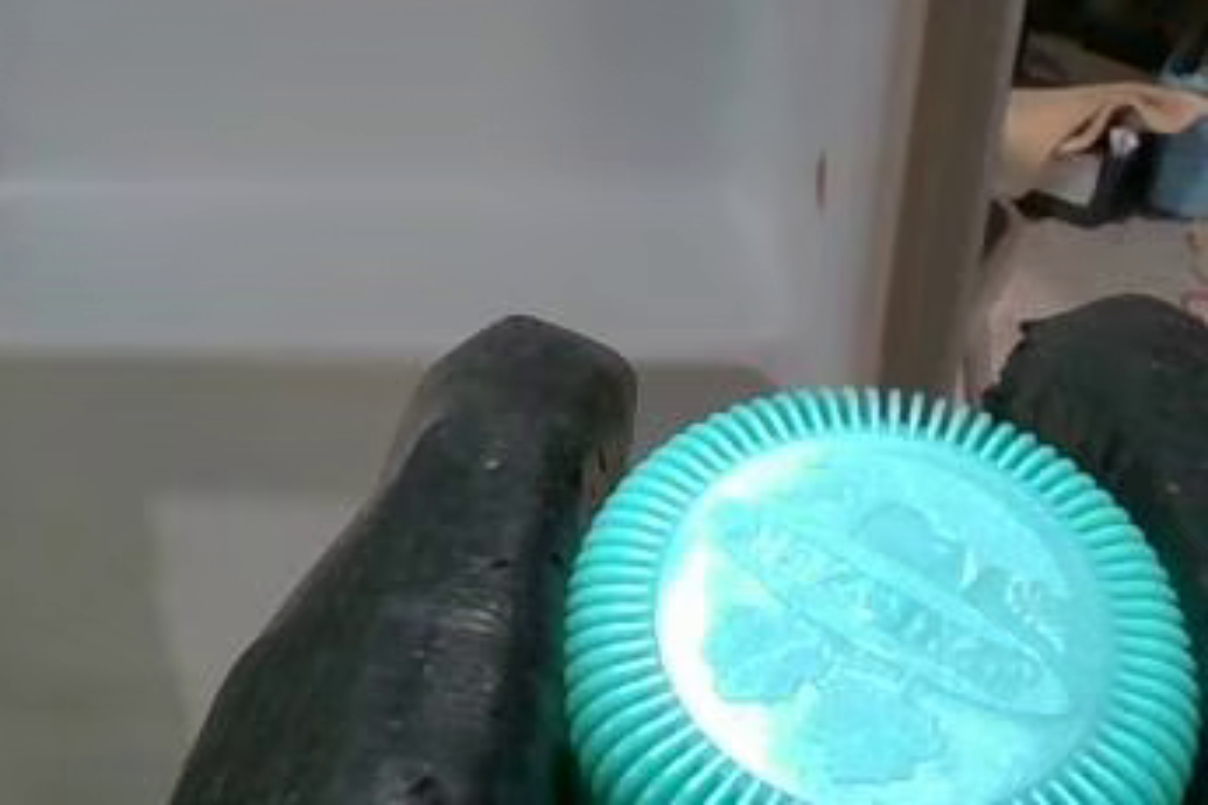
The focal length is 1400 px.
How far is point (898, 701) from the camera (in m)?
0.07
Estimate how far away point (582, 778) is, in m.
0.07
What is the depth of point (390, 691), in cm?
6.0
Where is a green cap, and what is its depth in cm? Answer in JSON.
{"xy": [880, 666], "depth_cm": 6.6}
